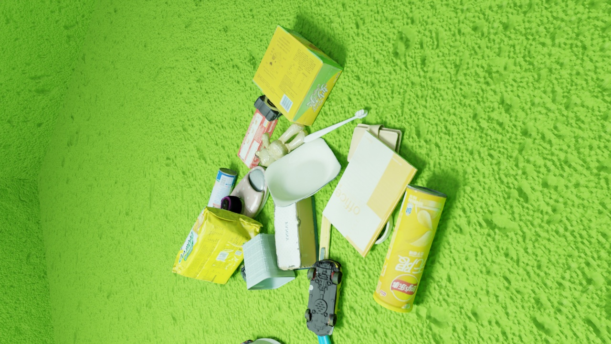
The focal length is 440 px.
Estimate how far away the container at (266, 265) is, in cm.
103.5
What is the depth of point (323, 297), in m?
0.893
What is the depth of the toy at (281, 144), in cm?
106.2
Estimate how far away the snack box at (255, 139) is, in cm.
116.4
